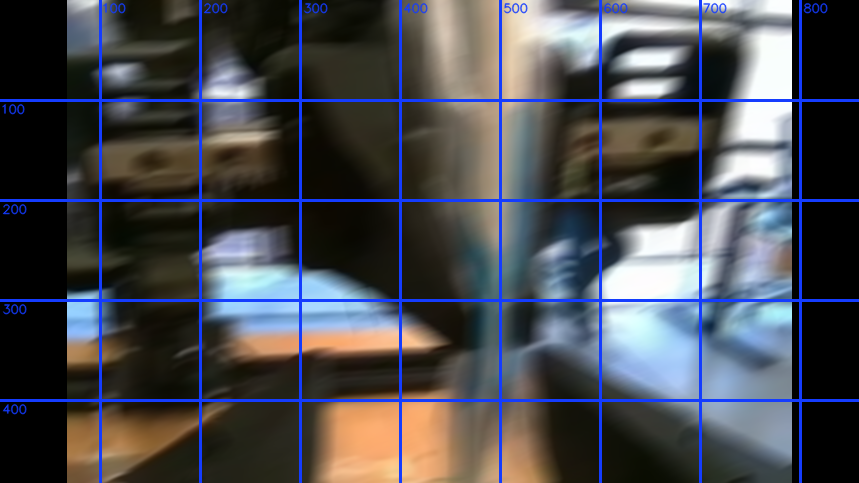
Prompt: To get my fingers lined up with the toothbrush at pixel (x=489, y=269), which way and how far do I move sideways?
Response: right 8 mm

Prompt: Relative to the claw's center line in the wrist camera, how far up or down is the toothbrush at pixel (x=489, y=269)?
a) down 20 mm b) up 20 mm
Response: b

